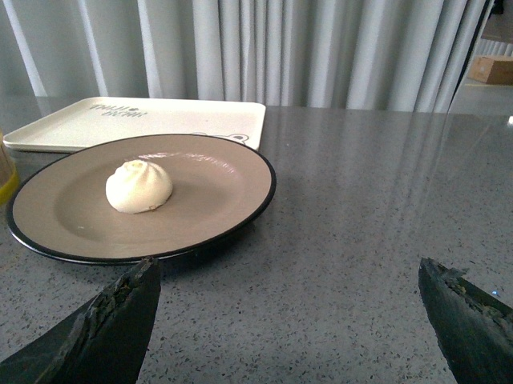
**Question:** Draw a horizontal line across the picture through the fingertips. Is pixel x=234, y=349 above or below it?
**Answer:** Below.

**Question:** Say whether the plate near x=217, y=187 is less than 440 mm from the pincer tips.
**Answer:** Yes.

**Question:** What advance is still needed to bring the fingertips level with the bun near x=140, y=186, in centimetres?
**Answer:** 16.5 cm.

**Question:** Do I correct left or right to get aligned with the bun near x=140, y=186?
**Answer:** Left.

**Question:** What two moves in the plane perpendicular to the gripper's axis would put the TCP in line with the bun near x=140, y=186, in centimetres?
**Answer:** 10.8 cm left, 6.0 cm down.

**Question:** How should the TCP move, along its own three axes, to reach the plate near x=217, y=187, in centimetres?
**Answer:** 4.8 cm left, 8.4 cm down, 20.6 cm forward.

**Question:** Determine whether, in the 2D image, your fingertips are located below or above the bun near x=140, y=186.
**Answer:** Below.

